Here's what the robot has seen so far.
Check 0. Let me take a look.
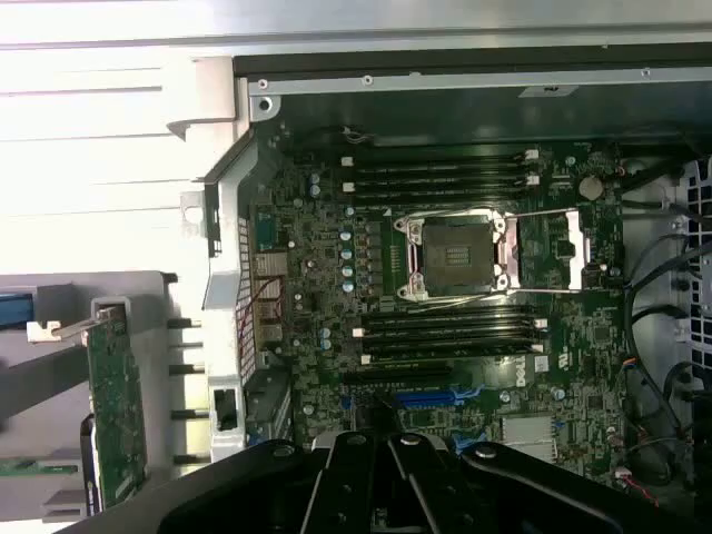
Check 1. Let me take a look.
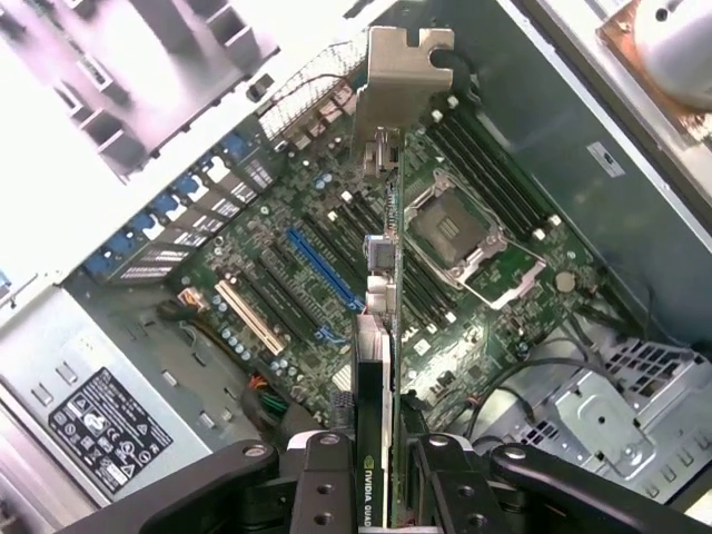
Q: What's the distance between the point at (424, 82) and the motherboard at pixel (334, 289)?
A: about 31.4 centimetres
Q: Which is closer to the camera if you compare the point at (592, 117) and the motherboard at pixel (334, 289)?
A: the point at (592, 117)
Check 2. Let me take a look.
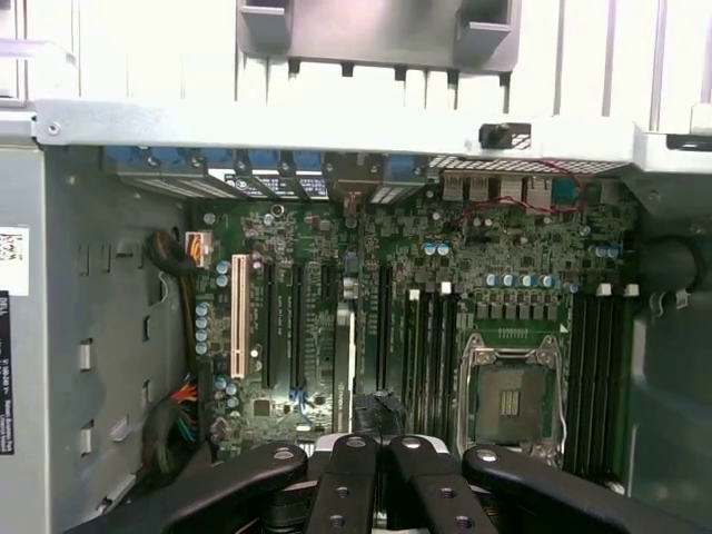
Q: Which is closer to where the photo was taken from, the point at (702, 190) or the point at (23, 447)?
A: the point at (23, 447)
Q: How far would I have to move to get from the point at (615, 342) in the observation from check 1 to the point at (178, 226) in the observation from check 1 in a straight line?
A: about 42.8 centimetres
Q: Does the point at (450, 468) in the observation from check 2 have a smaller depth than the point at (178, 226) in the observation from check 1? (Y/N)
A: Y
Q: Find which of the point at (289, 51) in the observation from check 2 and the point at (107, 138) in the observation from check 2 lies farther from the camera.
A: the point at (289, 51) in the observation from check 2
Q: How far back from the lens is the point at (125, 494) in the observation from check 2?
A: about 22.4 centimetres
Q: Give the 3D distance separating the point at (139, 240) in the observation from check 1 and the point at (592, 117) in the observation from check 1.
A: about 31.5 centimetres
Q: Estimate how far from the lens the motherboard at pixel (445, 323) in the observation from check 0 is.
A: about 36.1 centimetres
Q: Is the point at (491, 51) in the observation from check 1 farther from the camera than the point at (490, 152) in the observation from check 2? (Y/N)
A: Y
